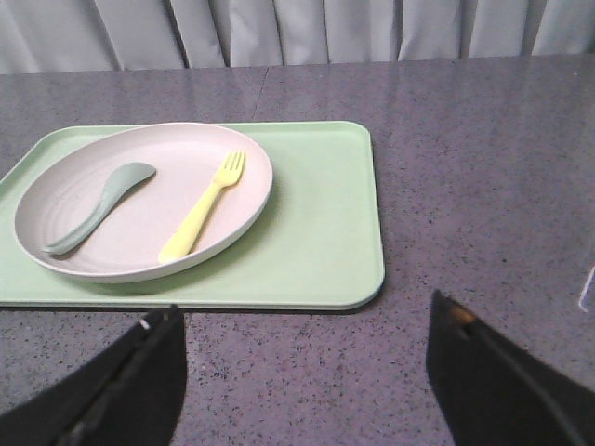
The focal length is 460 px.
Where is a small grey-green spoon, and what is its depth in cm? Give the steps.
Position in the image: (128, 174)
Endpoints: (49, 253), (143, 163)
Apparent size = √((143 − 49)² + (253 − 163)²) = 130 px
Real size ≈ 12.4 cm
Distance = focal length × real size ÷ apparent size = 460 × 12.4 ÷ 130 = 43.9 cm
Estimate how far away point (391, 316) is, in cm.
32.3
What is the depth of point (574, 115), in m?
0.522
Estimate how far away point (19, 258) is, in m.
0.391
